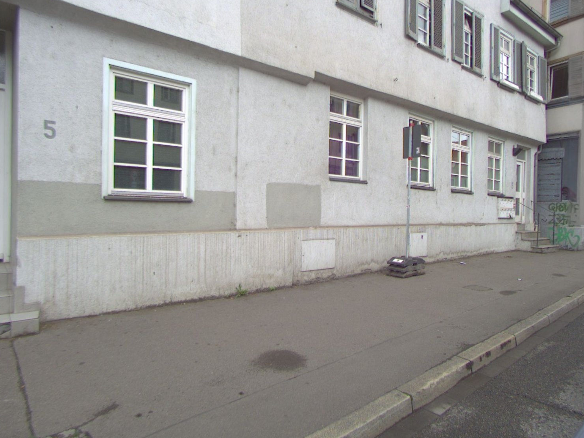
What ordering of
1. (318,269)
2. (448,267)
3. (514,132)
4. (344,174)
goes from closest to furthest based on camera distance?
(318,269) → (344,174) → (448,267) → (514,132)

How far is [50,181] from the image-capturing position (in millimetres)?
4526

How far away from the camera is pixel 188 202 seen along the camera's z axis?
559cm

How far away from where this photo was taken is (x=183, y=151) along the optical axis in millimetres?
5619

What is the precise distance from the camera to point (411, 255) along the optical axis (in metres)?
7.95

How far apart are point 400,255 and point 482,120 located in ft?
16.8

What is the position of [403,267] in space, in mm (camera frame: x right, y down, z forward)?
(2170, 908, 7578)

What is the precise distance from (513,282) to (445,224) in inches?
106

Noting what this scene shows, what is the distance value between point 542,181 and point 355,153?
990cm

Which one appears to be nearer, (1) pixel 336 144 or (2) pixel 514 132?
(1) pixel 336 144

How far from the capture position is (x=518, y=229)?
12.5 metres

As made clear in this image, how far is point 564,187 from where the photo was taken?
13643mm

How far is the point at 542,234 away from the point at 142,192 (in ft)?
43.0

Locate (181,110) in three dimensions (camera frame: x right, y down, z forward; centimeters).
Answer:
(-158, -149, 558)

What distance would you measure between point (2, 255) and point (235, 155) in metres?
3.23

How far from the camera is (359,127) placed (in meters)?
8.05

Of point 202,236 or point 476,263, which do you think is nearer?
point 202,236

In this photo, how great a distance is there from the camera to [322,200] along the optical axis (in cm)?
716

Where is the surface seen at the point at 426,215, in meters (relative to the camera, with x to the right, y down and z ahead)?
(3.23, -0.09, 9.34)

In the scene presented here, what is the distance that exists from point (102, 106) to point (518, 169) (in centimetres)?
1244

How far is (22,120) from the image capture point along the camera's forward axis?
4.37m

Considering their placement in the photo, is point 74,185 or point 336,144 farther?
point 336,144

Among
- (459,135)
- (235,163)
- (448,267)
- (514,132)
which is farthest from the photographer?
(514,132)
